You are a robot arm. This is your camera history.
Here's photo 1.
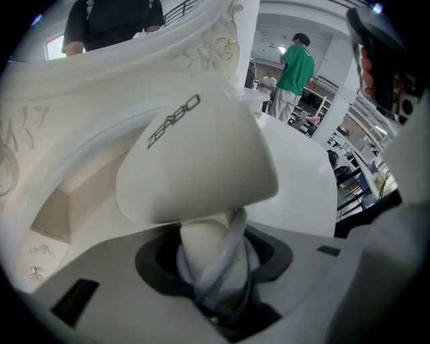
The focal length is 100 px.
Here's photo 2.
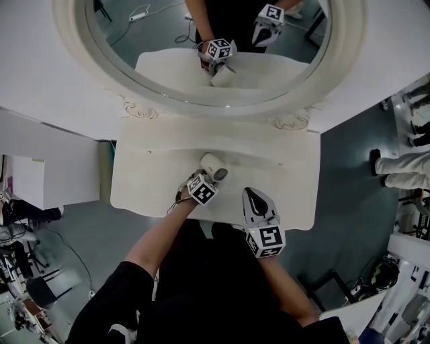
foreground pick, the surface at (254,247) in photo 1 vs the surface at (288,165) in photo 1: surface at (254,247) in photo 1
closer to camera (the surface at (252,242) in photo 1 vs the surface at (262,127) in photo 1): surface at (252,242) in photo 1
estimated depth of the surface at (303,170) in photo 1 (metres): 0.191
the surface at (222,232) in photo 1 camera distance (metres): 0.065
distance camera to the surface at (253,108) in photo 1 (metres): 0.242
